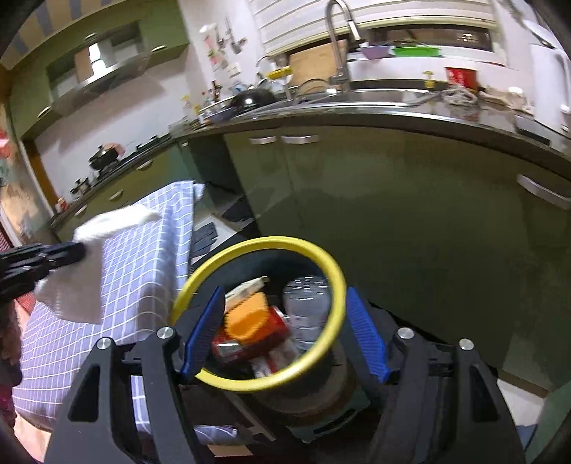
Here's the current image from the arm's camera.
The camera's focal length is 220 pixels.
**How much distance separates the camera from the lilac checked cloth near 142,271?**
approx. 28.9cm

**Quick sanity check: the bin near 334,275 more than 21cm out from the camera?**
yes

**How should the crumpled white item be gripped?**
Pinch it gently but firmly, since it looks thin and floppy.

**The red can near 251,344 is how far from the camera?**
approx. 25.6cm

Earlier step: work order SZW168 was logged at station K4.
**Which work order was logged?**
The work order logged was SZW168.

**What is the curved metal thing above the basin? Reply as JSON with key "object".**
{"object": "faucet"}

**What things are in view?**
Sink, faucet, counter, green cabinets, yellow-rimmed bin, checked cloth, robot grippers

